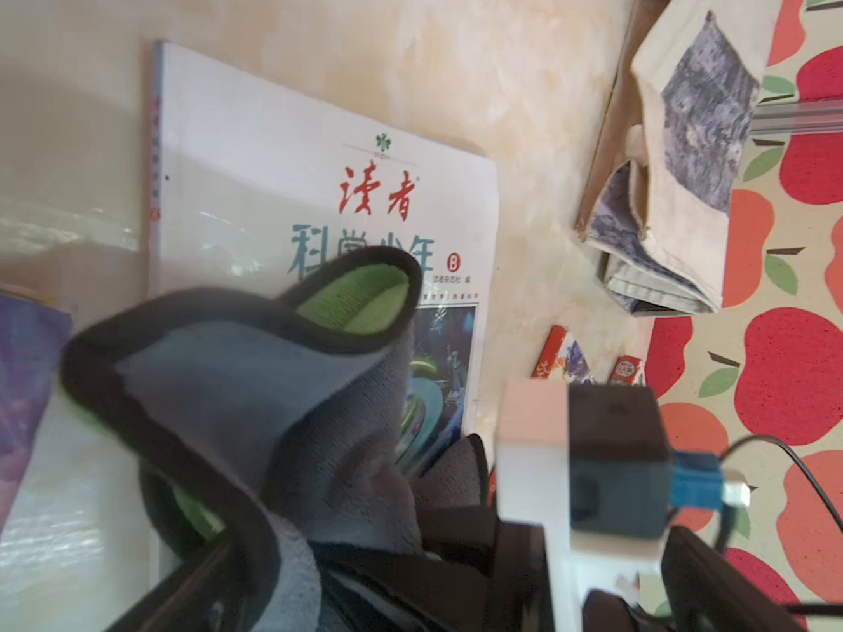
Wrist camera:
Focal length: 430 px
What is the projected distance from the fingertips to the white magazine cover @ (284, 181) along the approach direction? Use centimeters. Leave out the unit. 11.3
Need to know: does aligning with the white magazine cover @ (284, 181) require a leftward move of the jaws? yes
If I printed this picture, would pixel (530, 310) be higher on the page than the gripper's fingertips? yes
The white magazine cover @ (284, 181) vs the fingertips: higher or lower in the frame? higher
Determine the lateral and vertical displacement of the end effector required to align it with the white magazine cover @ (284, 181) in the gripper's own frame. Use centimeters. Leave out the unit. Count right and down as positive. -7.0, -5.1
